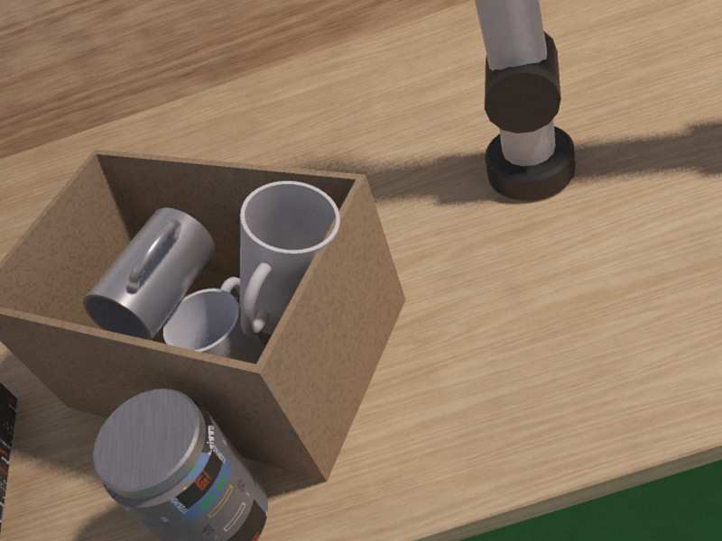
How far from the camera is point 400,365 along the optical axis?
70.4 cm

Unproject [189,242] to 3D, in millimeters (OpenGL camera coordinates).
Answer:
(-154, 26, -682)

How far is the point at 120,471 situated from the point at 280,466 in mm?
169

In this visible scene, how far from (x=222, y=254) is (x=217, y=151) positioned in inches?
9.36

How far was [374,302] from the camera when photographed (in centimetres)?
68.4

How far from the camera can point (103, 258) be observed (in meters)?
0.777

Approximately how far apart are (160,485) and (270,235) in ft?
0.780

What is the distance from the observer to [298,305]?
0.556m

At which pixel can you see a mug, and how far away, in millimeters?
(284, 228), 662 millimeters

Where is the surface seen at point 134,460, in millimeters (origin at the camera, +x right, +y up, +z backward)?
(-159, -133, -529)

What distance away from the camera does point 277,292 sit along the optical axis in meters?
0.611

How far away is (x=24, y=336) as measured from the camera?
0.649m

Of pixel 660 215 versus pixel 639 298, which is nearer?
pixel 639 298

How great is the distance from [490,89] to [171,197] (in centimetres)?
32.8

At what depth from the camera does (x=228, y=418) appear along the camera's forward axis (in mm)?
615

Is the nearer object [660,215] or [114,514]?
[114,514]

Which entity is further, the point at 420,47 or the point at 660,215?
the point at 420,47

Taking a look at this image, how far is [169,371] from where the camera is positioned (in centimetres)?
58.2
